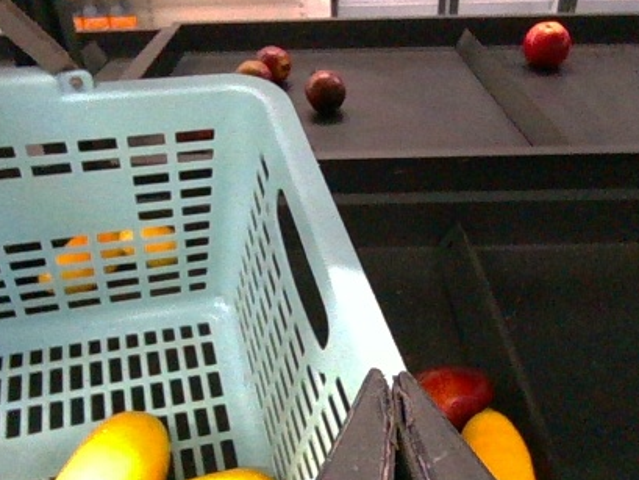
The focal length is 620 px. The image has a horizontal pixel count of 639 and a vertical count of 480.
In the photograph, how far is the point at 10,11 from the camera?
0.334 metres

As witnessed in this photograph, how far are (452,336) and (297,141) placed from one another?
0.383m

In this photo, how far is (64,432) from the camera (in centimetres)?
43.1

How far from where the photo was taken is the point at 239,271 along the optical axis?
0.471 meters

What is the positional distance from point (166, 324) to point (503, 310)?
40.0 centimetres

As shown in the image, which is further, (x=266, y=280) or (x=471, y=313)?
(x=471, y=313)

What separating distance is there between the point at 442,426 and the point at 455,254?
68.9cm

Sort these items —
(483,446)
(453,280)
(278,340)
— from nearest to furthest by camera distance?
(278,340) → (483,446) → (453,280)

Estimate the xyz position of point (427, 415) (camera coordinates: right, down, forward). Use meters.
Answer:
(0.015, 0.024, 0.085)

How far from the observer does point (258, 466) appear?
413 millimetres

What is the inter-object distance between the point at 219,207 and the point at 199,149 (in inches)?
1.97

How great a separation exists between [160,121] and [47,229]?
0.366 ft

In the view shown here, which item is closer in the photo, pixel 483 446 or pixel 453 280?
pixel 483 446

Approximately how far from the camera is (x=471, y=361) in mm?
636

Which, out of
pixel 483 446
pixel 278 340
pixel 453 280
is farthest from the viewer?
pixel 453 280

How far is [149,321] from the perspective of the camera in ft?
1.629

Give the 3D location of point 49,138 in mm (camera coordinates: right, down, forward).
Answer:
(-165, -62, 384)

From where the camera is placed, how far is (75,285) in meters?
0.464

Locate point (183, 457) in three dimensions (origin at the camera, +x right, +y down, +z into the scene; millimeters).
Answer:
(-94, 151, 430)

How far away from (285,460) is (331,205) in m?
0.163

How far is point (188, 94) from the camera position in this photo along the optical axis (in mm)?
393

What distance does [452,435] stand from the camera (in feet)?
0.264
